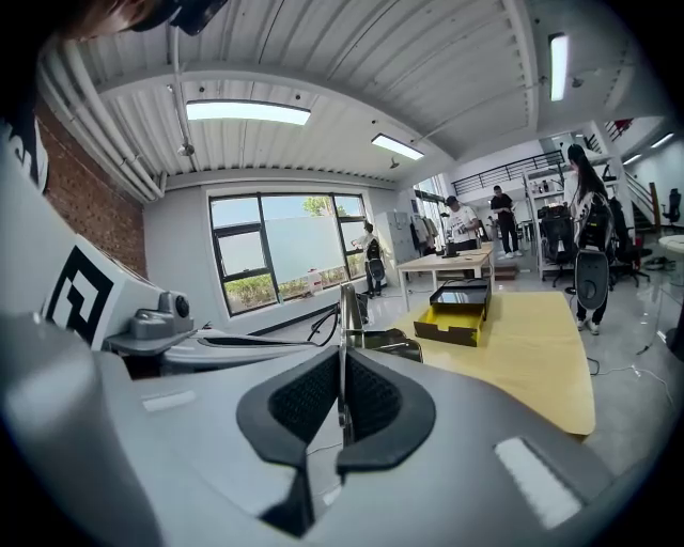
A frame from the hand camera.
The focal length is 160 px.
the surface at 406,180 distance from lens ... 11.72 m.
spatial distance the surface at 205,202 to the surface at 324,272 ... 7.74 m.
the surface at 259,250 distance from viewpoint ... 8.42 m.
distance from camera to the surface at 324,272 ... 10.30 m.
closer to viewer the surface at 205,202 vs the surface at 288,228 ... The surface at 205,202.
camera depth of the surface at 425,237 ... 13.00 m.
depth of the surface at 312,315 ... 9.08 m.
